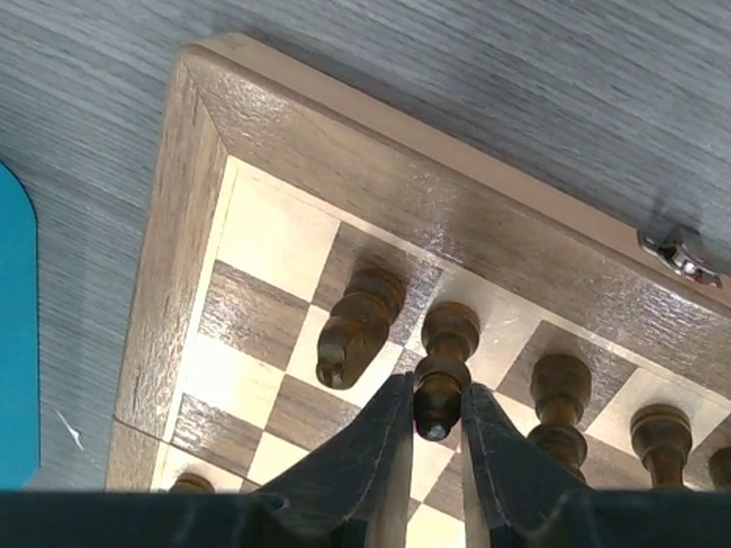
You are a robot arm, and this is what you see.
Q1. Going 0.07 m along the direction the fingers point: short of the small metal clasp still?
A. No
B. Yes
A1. A

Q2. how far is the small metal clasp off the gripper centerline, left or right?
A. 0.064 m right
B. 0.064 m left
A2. A

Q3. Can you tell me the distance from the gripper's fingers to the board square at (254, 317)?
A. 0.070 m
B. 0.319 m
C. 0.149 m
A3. A

